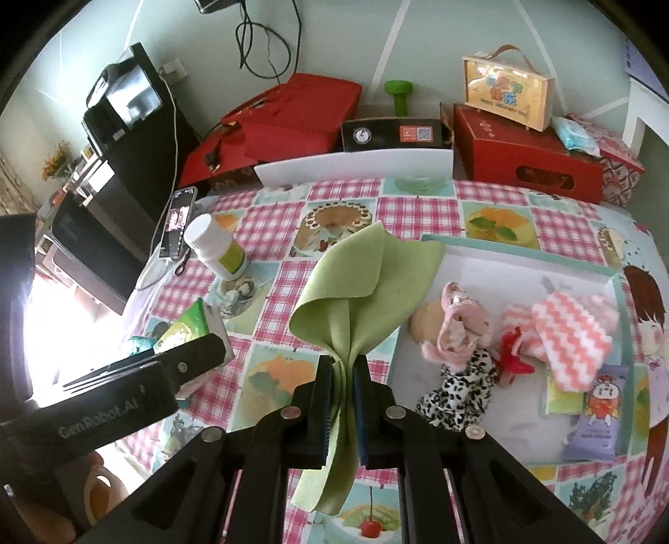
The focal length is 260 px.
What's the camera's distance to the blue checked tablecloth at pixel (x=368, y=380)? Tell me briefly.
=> I can't tell, because I don't see any blue checked tablecloth.
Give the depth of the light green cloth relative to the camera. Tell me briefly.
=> The light green cloth appears at a camera distance of 12.2 cm.
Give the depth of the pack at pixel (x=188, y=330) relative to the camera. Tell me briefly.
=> From where the picture was taken, the pack at pixel (x=188, y=330) is about 14.7 cm away.
